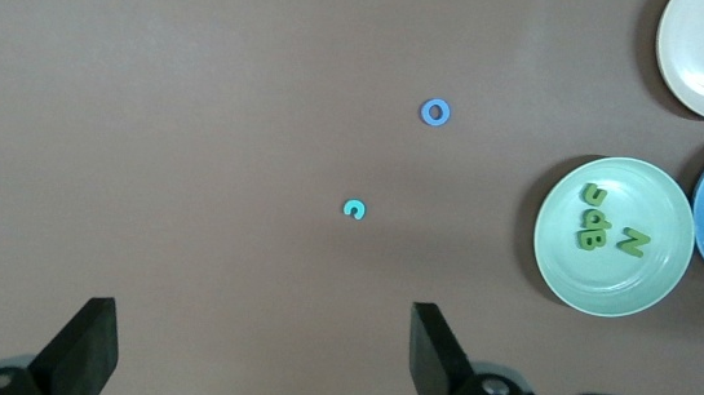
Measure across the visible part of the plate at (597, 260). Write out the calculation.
True size ≈ 19.7 cm
Edge pixels: (614, 158), (614, 315)
Size in the image = 315 - 158 = 157 px
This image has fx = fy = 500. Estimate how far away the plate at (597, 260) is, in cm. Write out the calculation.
Distance = focal length * true size / size in the image = 500 * 19.7 / 157 = 62.7 cm
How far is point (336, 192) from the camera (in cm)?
62.0
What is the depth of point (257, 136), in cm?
61.4
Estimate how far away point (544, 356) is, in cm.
63.7
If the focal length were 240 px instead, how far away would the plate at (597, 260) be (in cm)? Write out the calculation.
Distance = focal length * true size / size in the image = 240 * 19.7 / 157 = 30.1 cm
